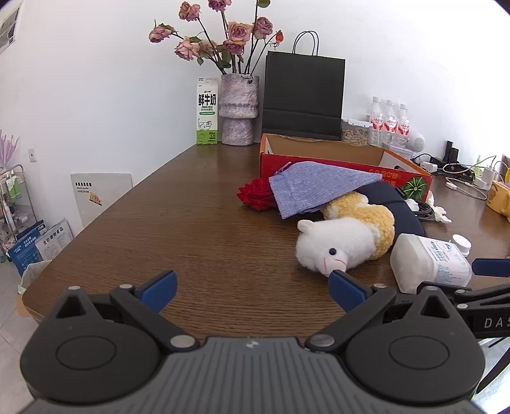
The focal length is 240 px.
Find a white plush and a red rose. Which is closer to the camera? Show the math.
White plush: pixel (353, 239), depth ≈ 21.2 cm
Red rose: pixel (255, 194), depth ≈ 33.8 cm
Depths: 21.2 < 33.8
Closer to the camera: white plush
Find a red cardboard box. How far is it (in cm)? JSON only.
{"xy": [279, 157], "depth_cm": 36.5}
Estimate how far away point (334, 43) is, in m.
0.672
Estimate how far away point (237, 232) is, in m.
0.296
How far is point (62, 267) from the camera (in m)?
0.205
